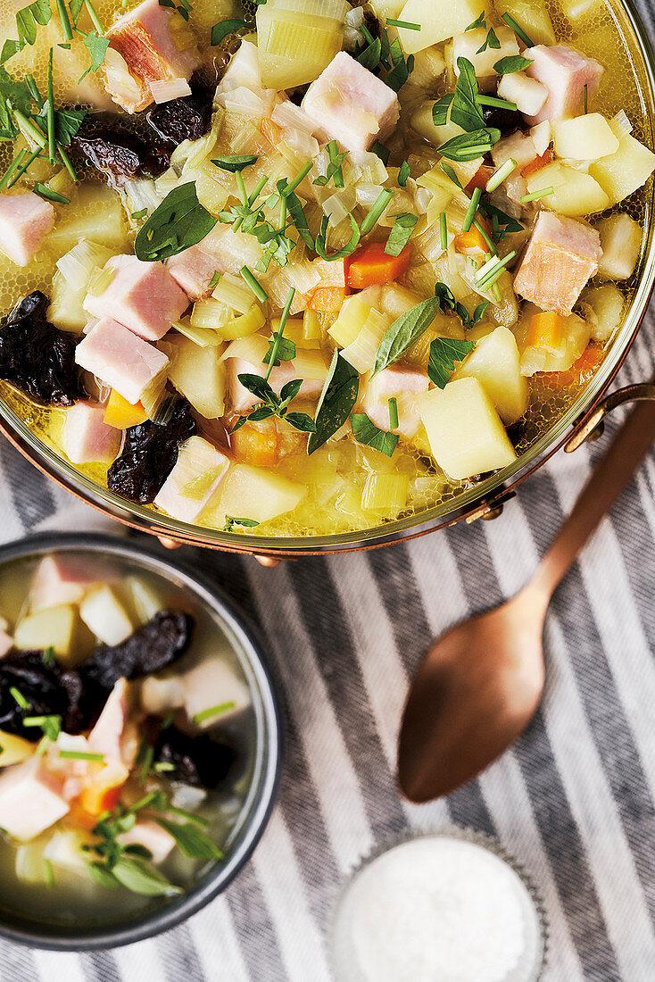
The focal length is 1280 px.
For this photo, is the dried prune at (139,651) or the chopped chive at (51,113) closer to the camera?
=> The chopped chive.
Give the depth of the carrot slice at (377,266) relative to the camera.
=> 33.8 centimeters.
How far is the diced potato cube at (465,429) from me, looking through this camera?
=> 33.8 centimeters.
Work out how far the chopped chive at (51,113) is from the dried prune at (139,651).
=> 18.4 centimeters.
What's the range from the camera to the green herb leaf at (335,401)?
=> 34.2 centimeters.
Which is nearest the camera out of the point at (213,753) and the pink ham piece at (558,262)?
=> The pink ham piece at (558,262).
I'd like the distance from the camera to the point at (310,271).
=> 33.9 centimeters.
